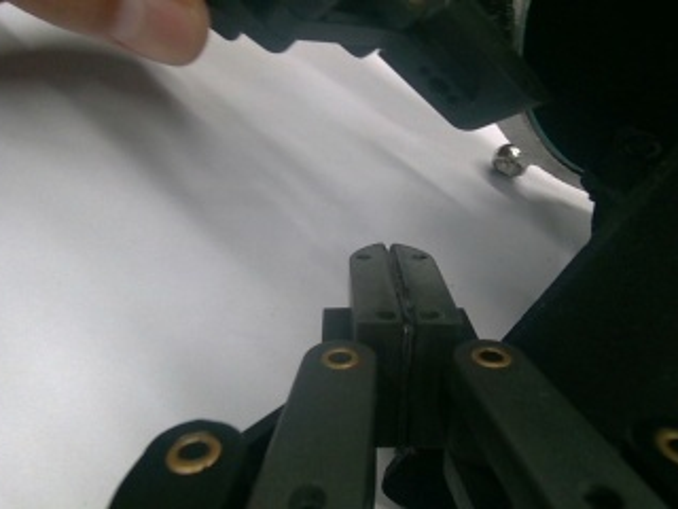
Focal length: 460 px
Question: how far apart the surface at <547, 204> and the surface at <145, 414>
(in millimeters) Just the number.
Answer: 140

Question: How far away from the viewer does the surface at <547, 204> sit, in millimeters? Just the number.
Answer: 159

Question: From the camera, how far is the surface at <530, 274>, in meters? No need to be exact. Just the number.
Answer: 0.14

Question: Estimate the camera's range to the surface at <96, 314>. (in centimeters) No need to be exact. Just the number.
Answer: 11

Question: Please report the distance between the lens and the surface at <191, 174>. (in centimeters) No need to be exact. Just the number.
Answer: 14

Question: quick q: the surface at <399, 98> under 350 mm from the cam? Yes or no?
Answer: yes

